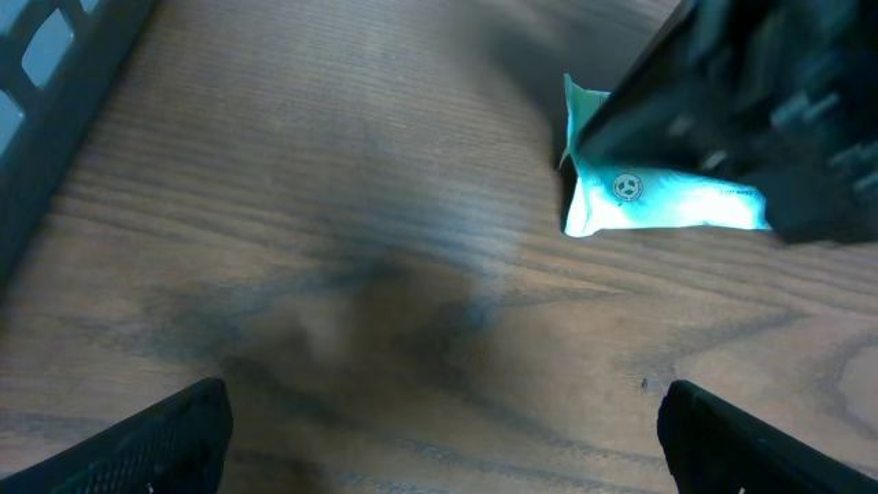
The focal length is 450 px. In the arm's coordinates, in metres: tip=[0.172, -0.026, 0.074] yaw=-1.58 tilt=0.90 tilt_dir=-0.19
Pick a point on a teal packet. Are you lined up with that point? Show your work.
Teal packet: pixel (629, 198)
Spot straight below the gripper: (386, 425)
Gap right in the image ≈ 0.103 m
Gap up in the image ≈ 0.100 m
Image right, in the arm's axes = (cos(yaw), sin(yaw)) = (cos(-1.58), sin(-1.58)) = (-0.009, -1.000)
Image up, in the arm's axes = (-sin(yaw), cos(yaw)) = (1.000, -0.009)
Move = gap right × image right + gap up × image up = 0.103 × (-0.009, -1.000) + 0.100 × (1.000, -0.009) = (0.099, -0.104) m
Goal = tip + move = (0.172, -0.026) + (0.099, -0.104) = (0.271, -0.130) m
Distance to move = √(0.099² + (-0.104)²) = 0.144 m
Lined up (within 0.02 m)? 0.144 ≥ 0.02, so no
